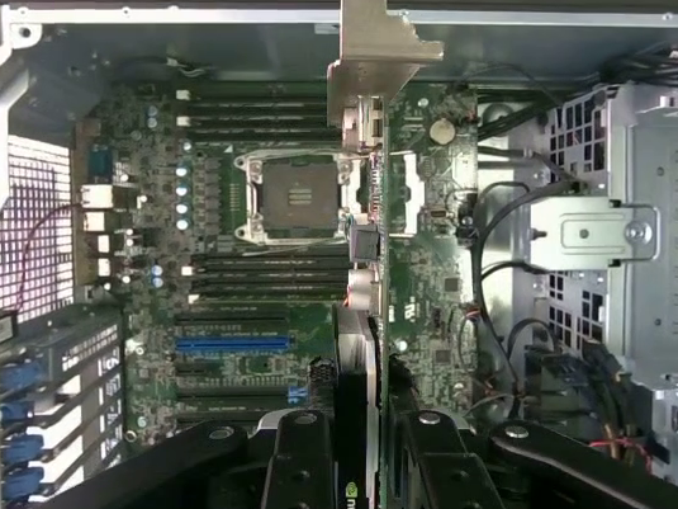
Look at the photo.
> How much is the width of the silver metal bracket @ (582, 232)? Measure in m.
Approx. 0.047 meters.
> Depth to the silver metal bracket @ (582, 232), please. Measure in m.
Approx. 0.325 meters.
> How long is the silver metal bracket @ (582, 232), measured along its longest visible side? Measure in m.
Approx. 0.084 meters.
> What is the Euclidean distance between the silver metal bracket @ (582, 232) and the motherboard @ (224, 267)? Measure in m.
Approx. 0.260 meters.
